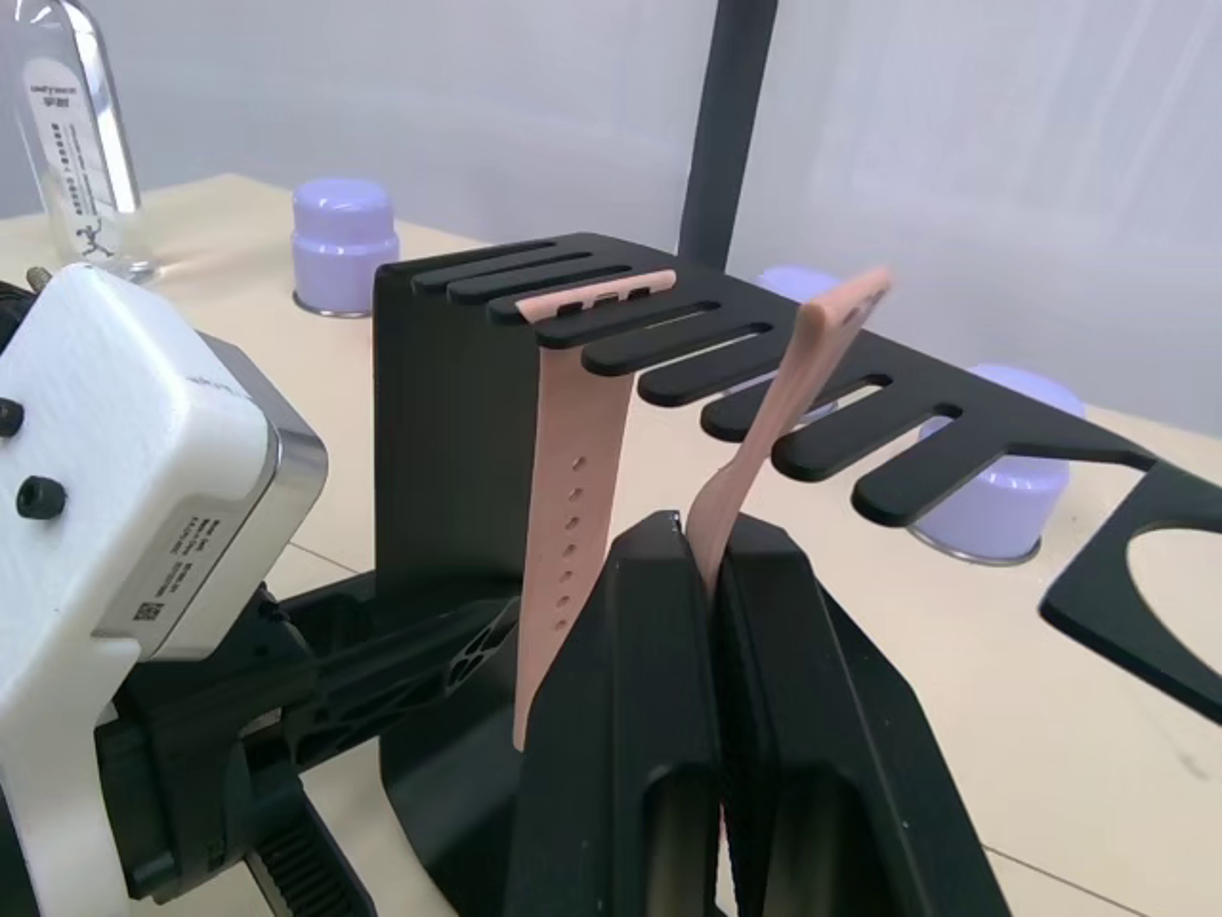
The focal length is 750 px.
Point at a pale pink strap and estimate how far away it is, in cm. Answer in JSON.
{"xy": [833, 316], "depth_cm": 6.5}
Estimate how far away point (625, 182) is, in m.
0.736
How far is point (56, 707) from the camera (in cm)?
9.1
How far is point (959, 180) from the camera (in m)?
0.613
